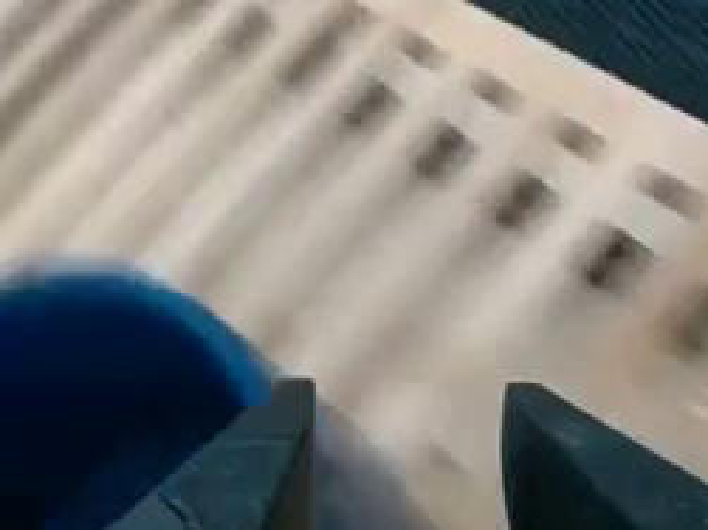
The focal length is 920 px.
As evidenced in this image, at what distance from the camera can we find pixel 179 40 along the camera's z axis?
11.38 inches

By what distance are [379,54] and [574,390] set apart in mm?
109

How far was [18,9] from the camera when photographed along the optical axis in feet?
1.052

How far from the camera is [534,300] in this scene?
20.9 cm

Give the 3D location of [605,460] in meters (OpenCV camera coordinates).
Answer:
(0.022, 0.017, 0.082)

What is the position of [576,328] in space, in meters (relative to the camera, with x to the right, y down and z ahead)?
(0.048, 0.014, 0.202)

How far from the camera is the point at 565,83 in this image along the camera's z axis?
224 millimetres

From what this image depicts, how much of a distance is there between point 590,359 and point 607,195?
39mm

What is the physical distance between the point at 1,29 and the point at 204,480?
28.5cm

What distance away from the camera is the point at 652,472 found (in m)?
0.079

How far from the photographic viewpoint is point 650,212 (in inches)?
8.06

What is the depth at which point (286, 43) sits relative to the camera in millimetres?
269

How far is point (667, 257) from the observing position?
0.199 metres

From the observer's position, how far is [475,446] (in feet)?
0.664

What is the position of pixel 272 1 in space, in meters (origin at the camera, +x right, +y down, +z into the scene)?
(-0.025, -0.080, 0.278)
